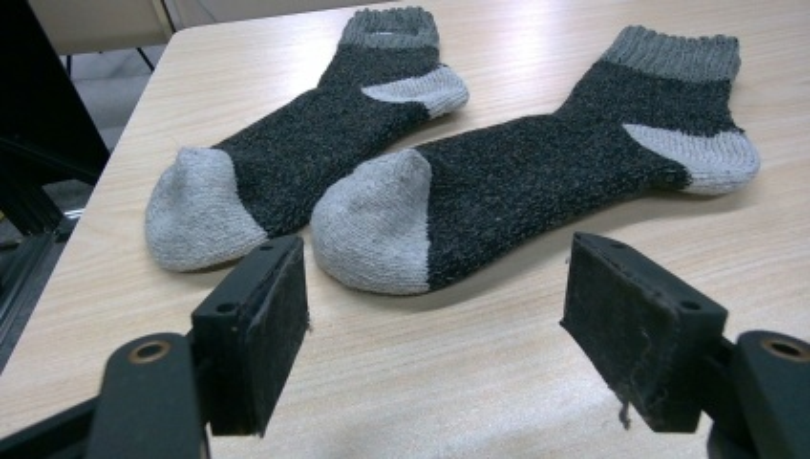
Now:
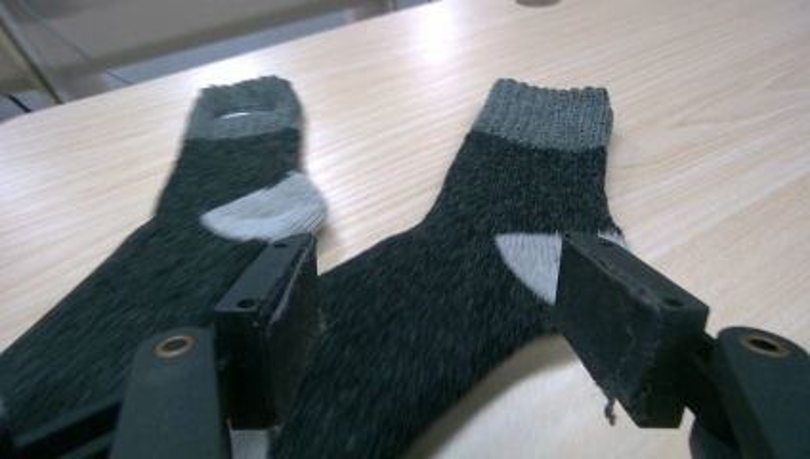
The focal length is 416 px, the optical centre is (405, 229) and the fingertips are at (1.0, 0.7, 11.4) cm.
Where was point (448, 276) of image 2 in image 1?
[580, 140]
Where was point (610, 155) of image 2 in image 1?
[731, 97]
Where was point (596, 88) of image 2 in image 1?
[727, 37]
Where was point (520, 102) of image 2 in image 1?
[648, 43]
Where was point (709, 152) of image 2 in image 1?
out of view
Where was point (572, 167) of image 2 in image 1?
[695, 92]
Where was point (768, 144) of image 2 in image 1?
out of view
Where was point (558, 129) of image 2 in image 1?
[684, 64]
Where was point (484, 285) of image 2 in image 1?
[612, 146]
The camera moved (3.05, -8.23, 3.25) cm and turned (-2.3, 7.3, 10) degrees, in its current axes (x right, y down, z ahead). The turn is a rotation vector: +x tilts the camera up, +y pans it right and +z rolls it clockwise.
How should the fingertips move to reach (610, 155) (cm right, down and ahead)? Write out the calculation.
In image 1: (731, 97)
Lens distortion: small
With the camera's turn undone = (731, 97) rotated by (2.3, -7.3, -10) degrees = (631, 43)
Parallax in y = 43 - 155 = -112 px
Pixels from centre = 43 - 229 = -186 px
Depth = (focal length × move down - pixels from centre × move ahead) / parallax = (416 × (-8.23) - (-186) × 3.25) / (-112) = (-3423.68 - (-604.5)) / (-112) = -2819.18 / (-112) = 25.2 cm
Right of the camera = (x - centre x) × depth / focal length = (610 - 405) × 25.2 / 416 = 12.4 cm
Down from the camera = (y - centre y) × depth / focal length = (155 - 229) × 25.2 / 416 = -4.5 cm
From the fingertips = (right, down, depth) - fingertips = (12.4, -4.5, 25.2) - (1.0, 0.7, 11.4) = (11.4, -5.2, 13.8) cm
Between the fingers? no
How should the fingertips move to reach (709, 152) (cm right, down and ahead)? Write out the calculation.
In image 1: out of view, so can't triangulate
Depth ≈ 24.5 cm
Right of the camera ≈ 18.1 cm
Down from the camera ≈ -4.6 cm
From the fingertips = (right, down, depth) - fingertips = (18.1, -4.6, 24.5) - (1.0, 0.7, 11.4) = (17.1, -5.3, 13.1) cm
Between the fingers? no
